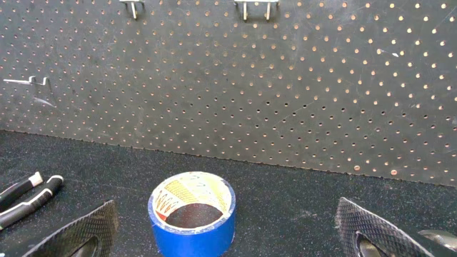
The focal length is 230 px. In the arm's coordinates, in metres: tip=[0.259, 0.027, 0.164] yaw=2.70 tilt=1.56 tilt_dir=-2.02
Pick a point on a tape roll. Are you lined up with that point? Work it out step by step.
Tape roll: at (191, 215)
Spot straight below the gripper: below the image
Offset right in the image ~ -0.045 m
Offset up in the image ~ 0.133 m
Image right, in the arm's axes = (cos(yaw), sin(yaw)) = (cos(2.70), sin(2.70)) = (-0.904, 0.427)
Image up, in the arm's axes = (-sin(yaw), cos(yaw)) = (-0.427, -0.904)
Move = offset right * image right + offset up * image up = -0.045 * (-0.904, 0.427) + 0.133 * (-0.427, -0.904) = (-0.016, -0.139) m
New position = tip + move = (0.259, 0.027) + (-0.016, -0.139) = (0.243, -0.112) m
Distance to move = sqrt((-0.016)**2 + (-0.139)**2) = 0.140 m
Lined up (within 0.02 m)? 0.140 >= 0.02, so no
